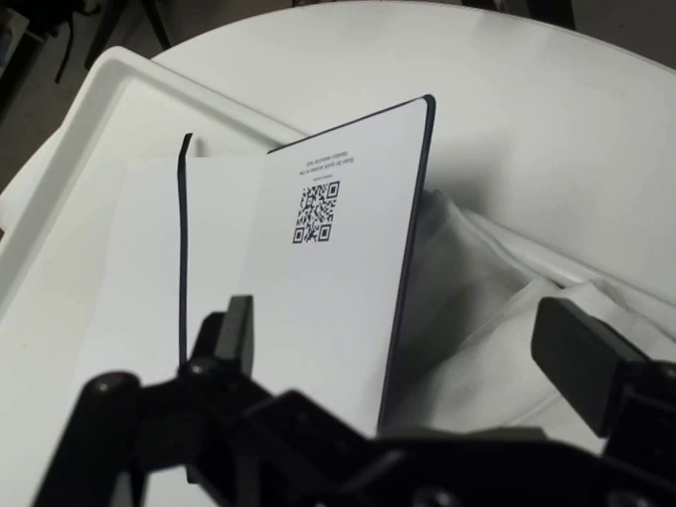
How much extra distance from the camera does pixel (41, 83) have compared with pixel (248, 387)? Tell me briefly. I'd say 210.4 centimeters.
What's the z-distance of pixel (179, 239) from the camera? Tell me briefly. It's about 37.7 centimeters away.
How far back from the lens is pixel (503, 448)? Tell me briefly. About 9.7 centimeters from the camera.
